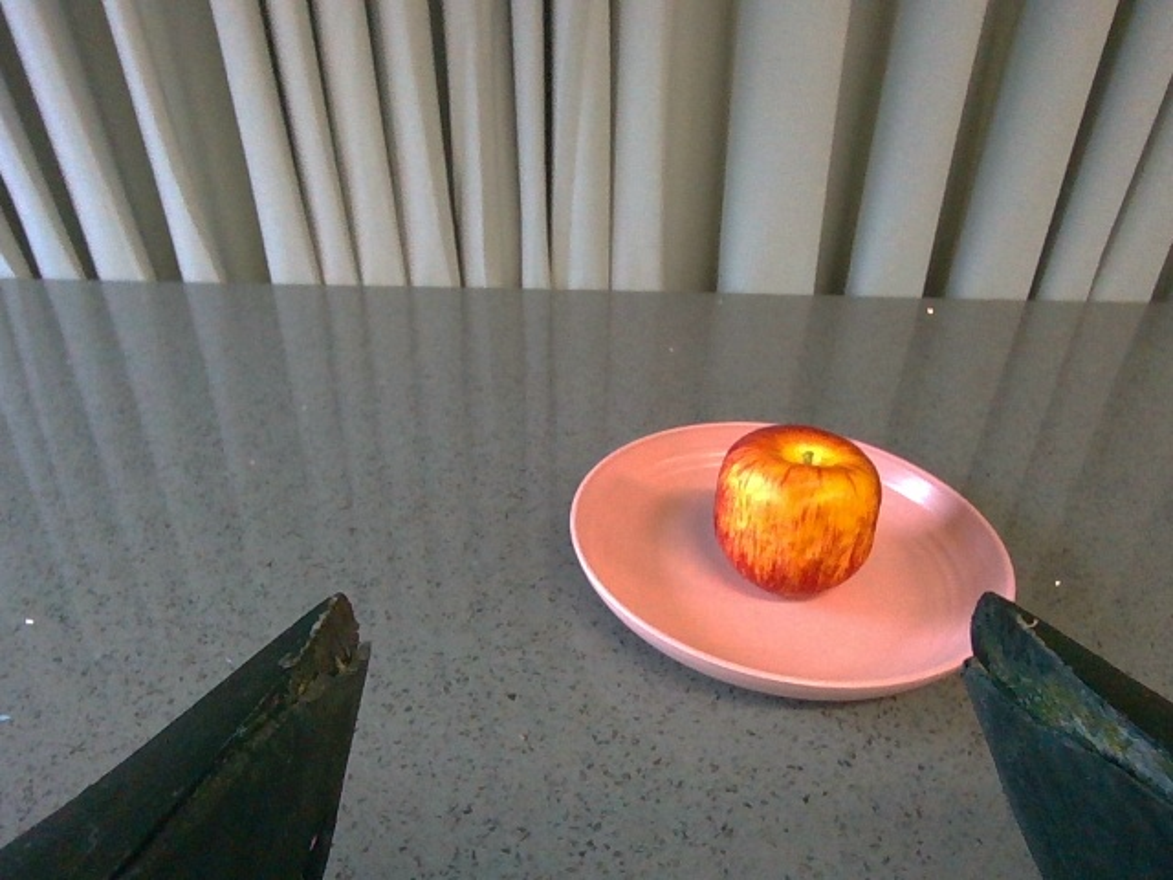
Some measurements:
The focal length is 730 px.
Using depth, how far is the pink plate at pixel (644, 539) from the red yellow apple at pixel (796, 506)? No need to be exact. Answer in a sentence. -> The pink plate at pixel (644, 539) and the red yellow apple at pixel (796, 506) sit about 3 inches from each other.
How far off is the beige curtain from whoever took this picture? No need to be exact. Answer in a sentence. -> The depth at the beige curtain is 26 inches.
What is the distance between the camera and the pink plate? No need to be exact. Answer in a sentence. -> From the viewpoint of this photo, the pink plate is 14 inches away.
